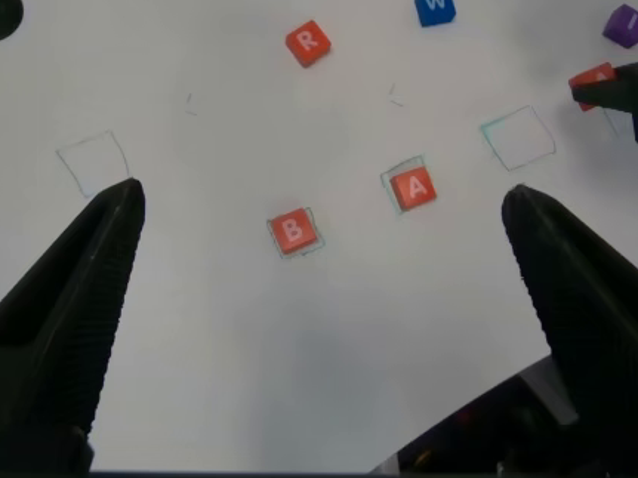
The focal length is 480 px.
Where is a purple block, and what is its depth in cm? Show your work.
Pixel: (625, 30)
Endpoints: (618, 43), (634, 10)
Size in the image = √((634 - 618)² + (43 - 10)²) = 37 px
Physical size ≈ 3.3 cm
Depth = focal length · physical size / size in the image = 480 · 3.3 / 37 = 42.8 cm
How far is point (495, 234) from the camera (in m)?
0.427
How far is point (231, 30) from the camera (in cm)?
43.9
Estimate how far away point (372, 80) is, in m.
0.441
